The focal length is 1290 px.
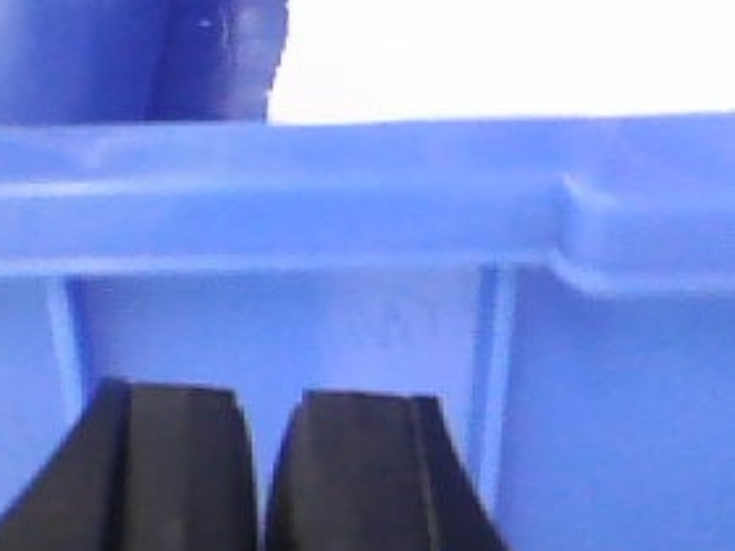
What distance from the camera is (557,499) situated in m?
0.231

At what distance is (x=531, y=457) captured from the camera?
0.223m

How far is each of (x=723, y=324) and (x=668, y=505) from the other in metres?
0.045

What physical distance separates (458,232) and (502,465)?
5.9cm

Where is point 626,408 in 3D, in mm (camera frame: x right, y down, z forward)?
(41, 21, 215)

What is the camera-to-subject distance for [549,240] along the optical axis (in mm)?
181

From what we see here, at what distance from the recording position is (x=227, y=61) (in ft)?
1.758

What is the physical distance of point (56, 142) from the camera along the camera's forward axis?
181 millimetres

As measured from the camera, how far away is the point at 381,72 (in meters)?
0.390

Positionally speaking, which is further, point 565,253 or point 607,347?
point 607,347

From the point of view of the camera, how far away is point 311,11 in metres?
0.425

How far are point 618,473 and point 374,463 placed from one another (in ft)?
0.419

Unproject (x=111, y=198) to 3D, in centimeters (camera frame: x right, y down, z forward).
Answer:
(-3.5, -1.0, 17.4)

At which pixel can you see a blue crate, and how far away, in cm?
(471, 203), 17.7 cm

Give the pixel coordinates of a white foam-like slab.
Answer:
(681, 3)

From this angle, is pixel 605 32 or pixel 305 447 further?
pixel 605 32

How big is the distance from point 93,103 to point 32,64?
85 mm

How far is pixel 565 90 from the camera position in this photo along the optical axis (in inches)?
15.04

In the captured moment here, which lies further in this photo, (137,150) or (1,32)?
(1,32)
